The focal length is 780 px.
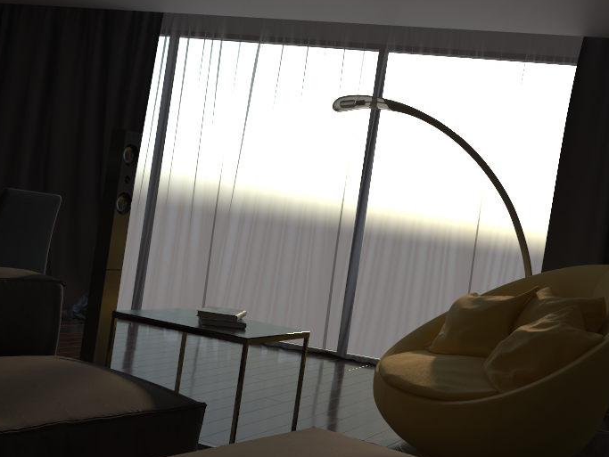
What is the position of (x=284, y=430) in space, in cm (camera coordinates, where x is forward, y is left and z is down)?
(378, 9, 97)

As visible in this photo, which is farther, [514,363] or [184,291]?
[184,291]

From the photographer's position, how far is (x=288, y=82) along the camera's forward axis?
21.2 feet

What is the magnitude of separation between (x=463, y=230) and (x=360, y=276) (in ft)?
2.90

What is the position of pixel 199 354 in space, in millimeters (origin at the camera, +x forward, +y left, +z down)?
(5593, 720, 880)

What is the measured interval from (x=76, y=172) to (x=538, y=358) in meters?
4.94

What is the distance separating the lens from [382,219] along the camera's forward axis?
6.09m

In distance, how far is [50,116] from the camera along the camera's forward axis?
719 centimetres

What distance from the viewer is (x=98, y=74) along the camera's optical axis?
22.7ft

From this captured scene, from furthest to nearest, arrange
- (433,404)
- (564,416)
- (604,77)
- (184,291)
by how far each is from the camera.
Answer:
(184,291)
(604,77)
(433,404)
(564,416)

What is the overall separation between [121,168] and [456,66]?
3298 mm

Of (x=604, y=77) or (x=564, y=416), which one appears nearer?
(x=564, y=416)

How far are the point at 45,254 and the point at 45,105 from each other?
311 cm

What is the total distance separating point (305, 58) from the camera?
21.1ft

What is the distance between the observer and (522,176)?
5.62 metres

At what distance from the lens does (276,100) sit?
21.1 feet

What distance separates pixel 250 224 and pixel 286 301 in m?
0.71

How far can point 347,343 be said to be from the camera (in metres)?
6.09

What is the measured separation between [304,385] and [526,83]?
2.70 metres

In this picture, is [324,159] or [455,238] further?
[324,159]

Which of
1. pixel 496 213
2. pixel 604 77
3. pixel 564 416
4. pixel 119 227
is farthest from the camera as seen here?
pixel 496 213

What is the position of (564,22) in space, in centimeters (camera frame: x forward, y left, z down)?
(482, -165, -131)

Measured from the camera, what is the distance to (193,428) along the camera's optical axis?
96.7 inches
